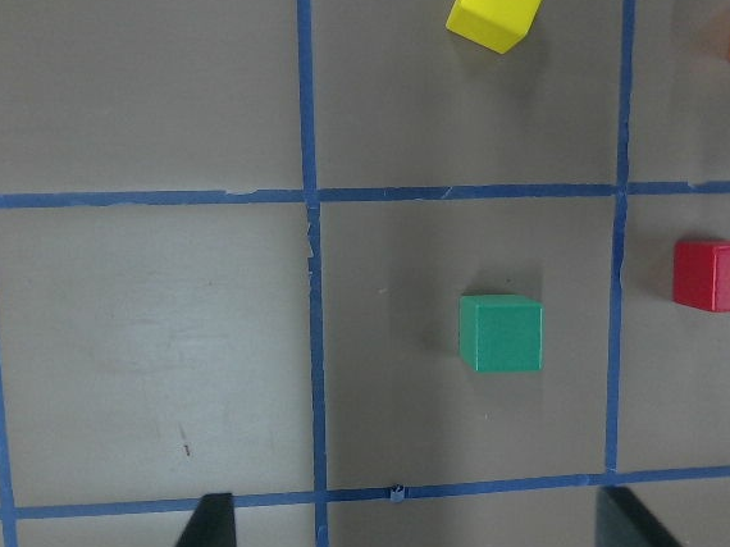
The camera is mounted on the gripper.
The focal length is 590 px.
TCP to the red block at (715, 278), side/vertical/depth components? Roughly is fine. Don't use digits. -> Right by twenty-four centimetres, then up by four centimetres, then forward by twenty-seven centimetres
